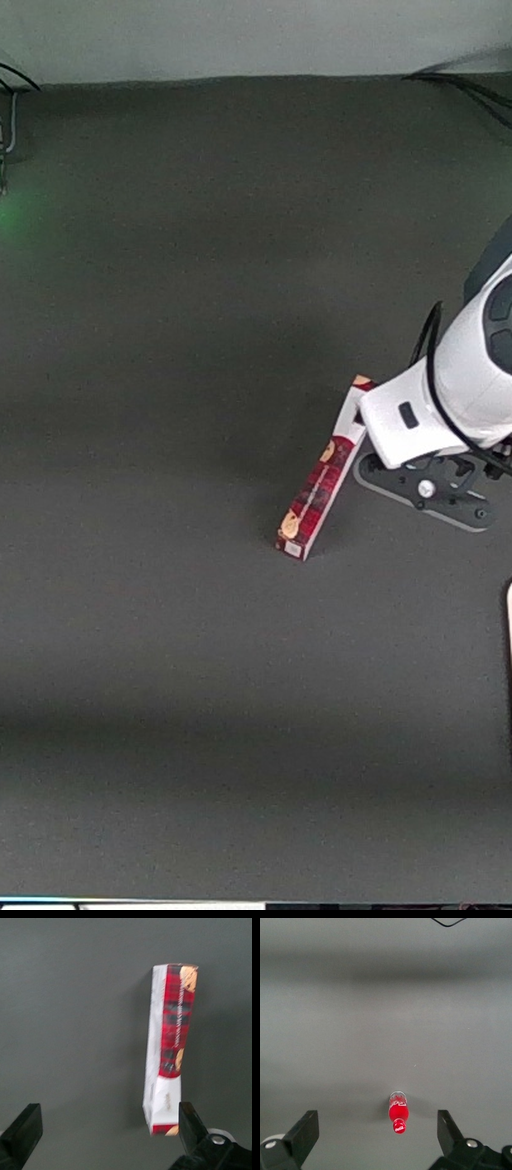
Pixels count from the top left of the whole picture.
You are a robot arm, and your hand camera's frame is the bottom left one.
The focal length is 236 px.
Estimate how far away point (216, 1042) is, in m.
0.399
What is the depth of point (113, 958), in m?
0.351
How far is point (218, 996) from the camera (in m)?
0.383
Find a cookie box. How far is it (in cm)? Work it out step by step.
Location: (171, 1047)
Edges: (157, 1134), (175, 964)
Apparent size = √((175 − 157)² + (1134 − 964)²) = 171 px
Actual size ≈ 22.8 cm
Distance from the camera = focal length × actual size / apparent size = 236 × 22.8 / 171 = 31.5 cm
